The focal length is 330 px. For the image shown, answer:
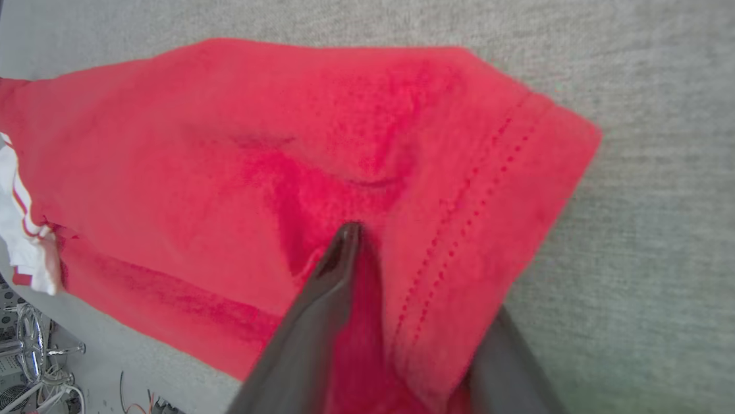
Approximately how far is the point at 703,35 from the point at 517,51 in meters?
0.038

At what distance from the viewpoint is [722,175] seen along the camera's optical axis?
6.1cm

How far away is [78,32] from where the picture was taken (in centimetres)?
21.0

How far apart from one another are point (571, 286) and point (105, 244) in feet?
0.686

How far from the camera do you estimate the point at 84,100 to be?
0.179 meters

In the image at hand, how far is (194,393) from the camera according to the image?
18.0cm

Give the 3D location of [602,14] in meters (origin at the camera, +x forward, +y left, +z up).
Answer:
(0.069, -0.054, 0.045)

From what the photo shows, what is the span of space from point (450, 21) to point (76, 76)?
0.736ft

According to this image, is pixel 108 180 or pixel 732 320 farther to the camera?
pixel 108 180

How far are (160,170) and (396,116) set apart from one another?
0.367 feet

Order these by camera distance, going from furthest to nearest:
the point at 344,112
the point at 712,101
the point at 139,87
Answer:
the point at 139,87 > the point at 344,112 > the point at 712,101

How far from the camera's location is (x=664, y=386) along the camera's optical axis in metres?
0.071

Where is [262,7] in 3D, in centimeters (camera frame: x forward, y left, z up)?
(12.2, 4.0, 7.6)

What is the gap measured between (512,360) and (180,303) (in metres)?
0.142

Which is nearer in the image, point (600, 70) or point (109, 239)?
point (600, 70)

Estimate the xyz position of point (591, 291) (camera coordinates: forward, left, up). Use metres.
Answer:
(0.077, -0.055, -0.021)

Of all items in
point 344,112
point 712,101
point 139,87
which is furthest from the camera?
point 139,87

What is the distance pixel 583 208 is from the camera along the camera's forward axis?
7.6 centimetres

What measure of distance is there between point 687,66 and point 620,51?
0.014 meters

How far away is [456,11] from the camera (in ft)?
0.281

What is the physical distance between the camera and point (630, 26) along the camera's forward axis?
6.7cm

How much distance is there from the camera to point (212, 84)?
12.3cm
